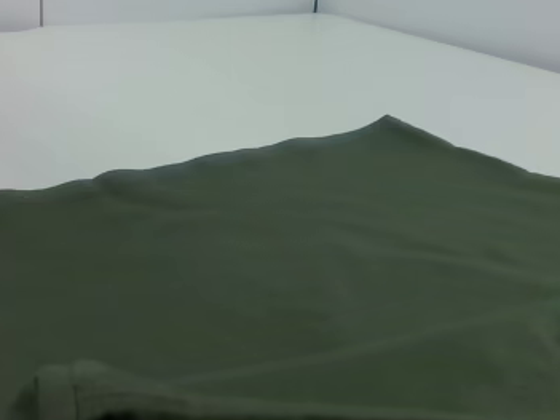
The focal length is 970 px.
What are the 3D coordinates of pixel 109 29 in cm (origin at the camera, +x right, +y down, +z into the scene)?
(-17.7, -18.7, 101.0)

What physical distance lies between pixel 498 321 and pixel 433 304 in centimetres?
3.2

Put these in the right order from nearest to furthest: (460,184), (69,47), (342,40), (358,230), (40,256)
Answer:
(40,256) → (358,230) → (460,184) → (69,47) → (342,40)

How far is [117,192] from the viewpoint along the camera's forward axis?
0.557m

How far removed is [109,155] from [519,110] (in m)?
0.381

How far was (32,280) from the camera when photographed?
1.434 feet

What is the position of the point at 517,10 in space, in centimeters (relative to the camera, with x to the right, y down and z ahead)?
(24.4, -20.5, 104.6)

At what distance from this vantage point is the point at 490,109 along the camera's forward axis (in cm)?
83.8

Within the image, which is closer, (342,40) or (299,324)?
(299,324)

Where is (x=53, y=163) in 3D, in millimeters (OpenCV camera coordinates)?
(-140, -29, 597)

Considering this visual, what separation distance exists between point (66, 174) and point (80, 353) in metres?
0.222

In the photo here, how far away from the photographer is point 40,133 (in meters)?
0.656

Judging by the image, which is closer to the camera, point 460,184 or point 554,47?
point 460,184

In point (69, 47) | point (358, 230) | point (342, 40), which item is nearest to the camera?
point (358, 230)

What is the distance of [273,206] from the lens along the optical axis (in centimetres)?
55.8

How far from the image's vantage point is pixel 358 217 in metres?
0.552

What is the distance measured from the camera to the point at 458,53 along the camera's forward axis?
3.503 ft

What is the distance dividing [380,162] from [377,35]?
19.11 inches

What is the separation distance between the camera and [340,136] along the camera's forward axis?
0.712 metres

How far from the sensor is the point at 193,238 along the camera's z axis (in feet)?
1.641

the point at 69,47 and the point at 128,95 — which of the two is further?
the point at 69,47

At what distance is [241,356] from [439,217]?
8.45 inches

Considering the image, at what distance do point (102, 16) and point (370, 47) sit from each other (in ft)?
0.935
